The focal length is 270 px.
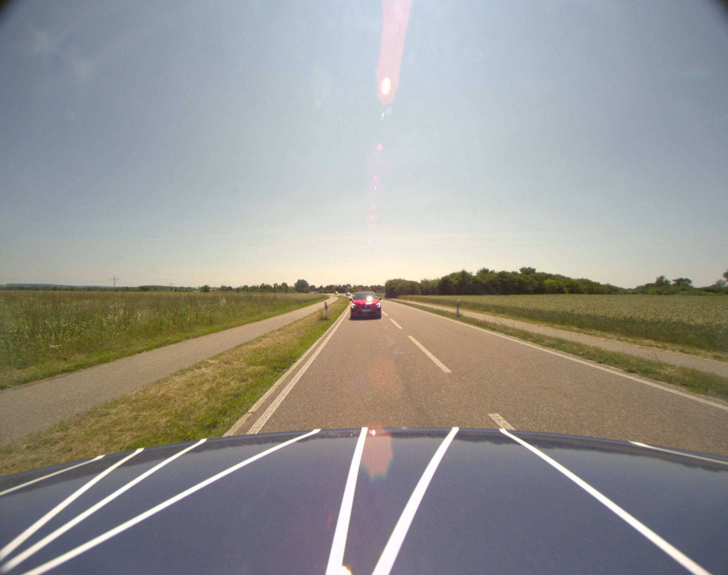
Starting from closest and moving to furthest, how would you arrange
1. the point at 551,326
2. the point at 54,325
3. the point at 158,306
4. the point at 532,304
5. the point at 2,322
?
the point at 2,322, the point at 54,325, the point at 551,326, the point at 158,306, the point at 532,304

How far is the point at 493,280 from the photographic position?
241 ft

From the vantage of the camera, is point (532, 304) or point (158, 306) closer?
point (158, 306)

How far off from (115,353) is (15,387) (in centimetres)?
302

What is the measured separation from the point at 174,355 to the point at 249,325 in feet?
25.6

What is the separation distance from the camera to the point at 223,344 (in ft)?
34.6

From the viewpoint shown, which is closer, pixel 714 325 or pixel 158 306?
pixel 714 325

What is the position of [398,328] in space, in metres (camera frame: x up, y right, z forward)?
(-1.82, 1.51, 11.87)

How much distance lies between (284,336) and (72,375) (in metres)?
5.77

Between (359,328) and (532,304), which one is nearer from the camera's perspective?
(359,328)

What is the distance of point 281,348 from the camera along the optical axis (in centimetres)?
791

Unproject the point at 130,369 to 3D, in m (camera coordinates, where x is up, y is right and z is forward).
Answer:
(-2.23, -6.36, 7.31)

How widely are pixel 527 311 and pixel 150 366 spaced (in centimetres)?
2116

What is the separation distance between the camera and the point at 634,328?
38.0 ft

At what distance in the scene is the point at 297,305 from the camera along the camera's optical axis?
34826 mm

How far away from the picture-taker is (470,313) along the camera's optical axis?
2486 centimetres

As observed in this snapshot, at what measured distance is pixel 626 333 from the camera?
468 inches

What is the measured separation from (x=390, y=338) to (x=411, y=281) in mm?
68047

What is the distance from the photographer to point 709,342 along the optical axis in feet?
29.6

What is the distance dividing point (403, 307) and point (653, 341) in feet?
53.2

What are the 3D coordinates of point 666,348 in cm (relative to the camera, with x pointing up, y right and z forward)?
(-220, 1088, 954)

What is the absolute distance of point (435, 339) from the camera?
898cm

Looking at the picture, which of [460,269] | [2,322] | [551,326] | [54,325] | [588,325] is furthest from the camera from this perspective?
[460,269]
